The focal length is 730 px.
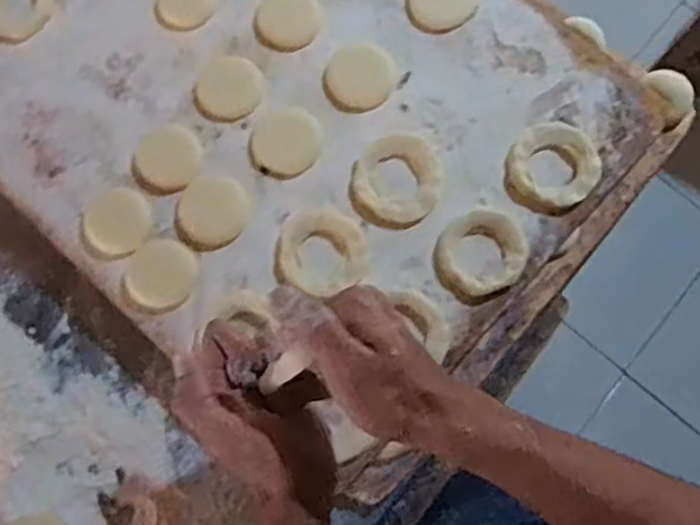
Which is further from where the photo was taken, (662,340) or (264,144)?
(662,340)

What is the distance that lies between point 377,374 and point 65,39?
411 millimetres

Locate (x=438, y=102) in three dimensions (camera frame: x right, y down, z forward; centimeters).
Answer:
(7.1, -12.9, 58.8)

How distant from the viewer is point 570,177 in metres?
0.58

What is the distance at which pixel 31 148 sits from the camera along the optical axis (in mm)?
576

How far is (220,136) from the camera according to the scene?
1.895 feet

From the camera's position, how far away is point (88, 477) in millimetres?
551

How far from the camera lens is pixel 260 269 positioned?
21.75 inches

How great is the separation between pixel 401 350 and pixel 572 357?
126.2 centimetres

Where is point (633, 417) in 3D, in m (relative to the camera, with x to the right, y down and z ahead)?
(0.591, 0.324, 1.524)

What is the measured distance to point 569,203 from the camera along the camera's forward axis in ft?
1.84

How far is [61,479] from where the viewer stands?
1.794ft

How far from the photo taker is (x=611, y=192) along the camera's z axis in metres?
0.58

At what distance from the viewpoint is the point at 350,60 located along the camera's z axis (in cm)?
59.3

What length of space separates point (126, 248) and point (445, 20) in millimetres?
315

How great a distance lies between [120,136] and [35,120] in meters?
0.07

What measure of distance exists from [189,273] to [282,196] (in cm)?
9.2

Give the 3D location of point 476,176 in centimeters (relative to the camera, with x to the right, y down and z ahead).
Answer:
(9.9, -6.7, 57.3)

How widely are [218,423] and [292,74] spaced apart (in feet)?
0.99

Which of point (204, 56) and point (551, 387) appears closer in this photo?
point (204, 56)
